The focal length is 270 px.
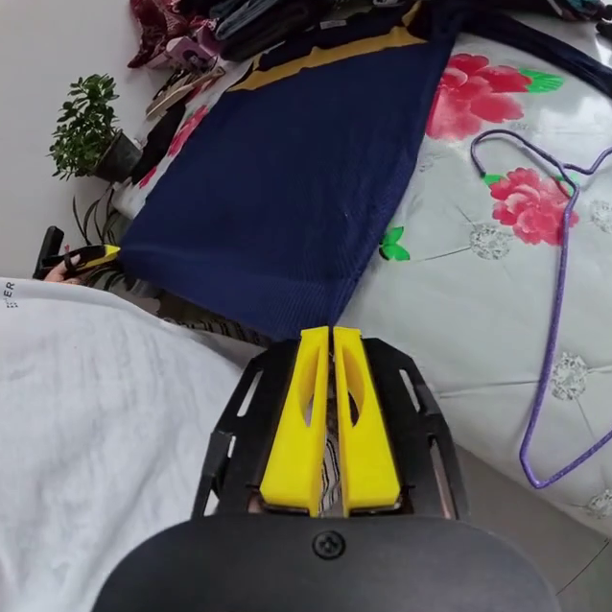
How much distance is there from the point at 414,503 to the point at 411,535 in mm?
12

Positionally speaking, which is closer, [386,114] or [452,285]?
[452,285]

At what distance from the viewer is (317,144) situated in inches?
13.24

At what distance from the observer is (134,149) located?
0.879 m

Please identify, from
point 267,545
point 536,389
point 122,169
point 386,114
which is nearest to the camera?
point 267,545

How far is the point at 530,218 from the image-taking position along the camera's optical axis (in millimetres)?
180

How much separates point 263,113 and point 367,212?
35.7 cm

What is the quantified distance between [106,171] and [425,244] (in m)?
1.190

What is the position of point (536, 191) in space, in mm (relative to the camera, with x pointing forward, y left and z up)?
(180, -206, 111)

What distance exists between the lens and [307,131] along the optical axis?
35.7 centimetres

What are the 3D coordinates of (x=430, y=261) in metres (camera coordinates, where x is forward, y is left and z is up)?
(0.221, -0.108, 0.041)

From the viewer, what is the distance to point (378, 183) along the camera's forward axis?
0.863ft

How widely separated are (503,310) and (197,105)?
3.494 ft

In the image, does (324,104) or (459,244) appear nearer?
(459,244)

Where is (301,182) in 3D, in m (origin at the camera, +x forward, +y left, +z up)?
(0.324, 0.006, 0.155)

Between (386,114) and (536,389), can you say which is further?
(386,114)

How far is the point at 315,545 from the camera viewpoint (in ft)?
0.129

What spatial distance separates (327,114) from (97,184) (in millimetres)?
1373

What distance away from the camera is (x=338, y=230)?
27.0 centimetres

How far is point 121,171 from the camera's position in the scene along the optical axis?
876mm

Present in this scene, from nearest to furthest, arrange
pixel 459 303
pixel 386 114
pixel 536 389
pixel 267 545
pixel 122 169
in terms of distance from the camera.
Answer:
pixel 267 545 → pixel 536 389 → pixel 459 303 → pixel 386 114 → pixel 122 169

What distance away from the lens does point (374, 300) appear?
0.788 feet

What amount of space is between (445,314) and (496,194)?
126 mm
